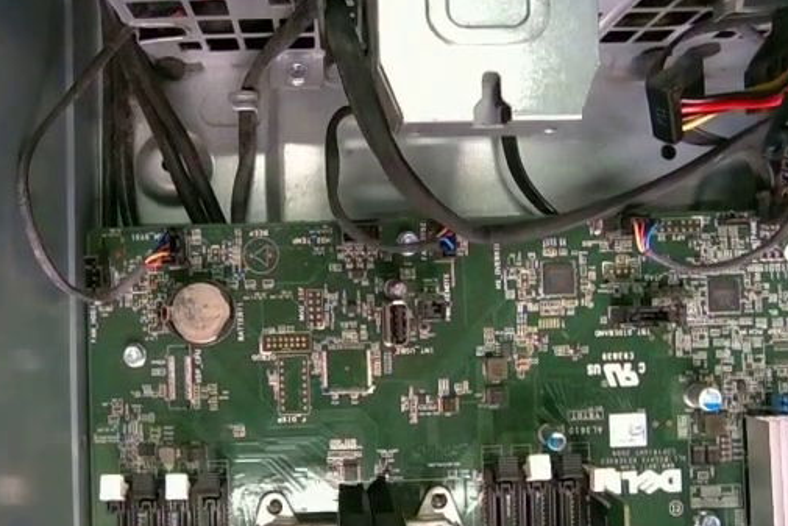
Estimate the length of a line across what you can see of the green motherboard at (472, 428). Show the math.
Real span ~ 22.6 cm
Edges: (89, 428), (745, 428)
Span in the image = 745 - 89 = 656 px
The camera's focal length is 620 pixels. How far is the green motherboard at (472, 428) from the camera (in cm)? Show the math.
Distance from the camera = focal length * real span / span in the image = 620 * 22.6 / 656 = 21.4 cm
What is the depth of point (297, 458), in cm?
21.0
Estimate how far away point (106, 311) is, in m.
0.211
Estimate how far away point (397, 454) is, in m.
0.211
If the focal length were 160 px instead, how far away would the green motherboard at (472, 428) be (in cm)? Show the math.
Distance from the camera = focal length * real span / span in the image = 160 * 22.6 / 656 = 5.5 cm
